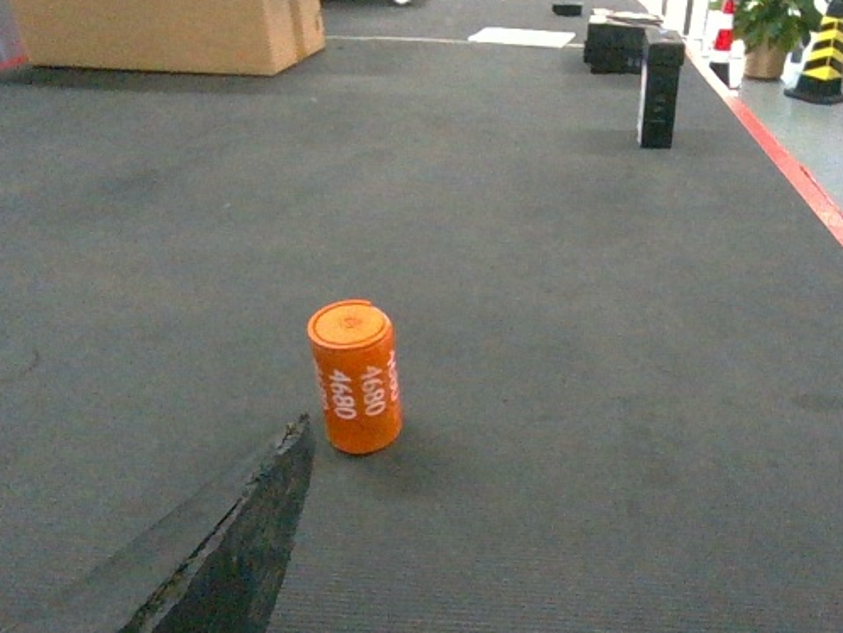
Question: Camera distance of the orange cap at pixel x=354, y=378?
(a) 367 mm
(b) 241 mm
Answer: a

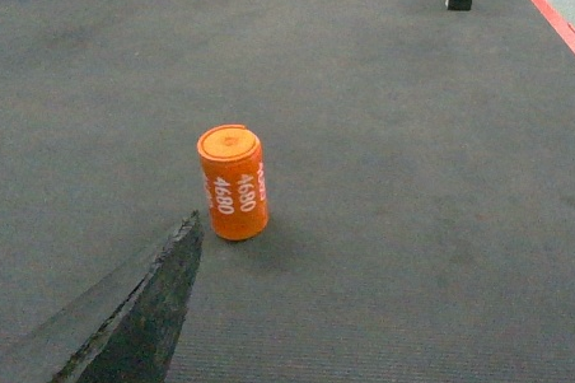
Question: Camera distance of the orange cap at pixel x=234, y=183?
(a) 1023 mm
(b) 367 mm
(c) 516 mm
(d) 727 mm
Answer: b

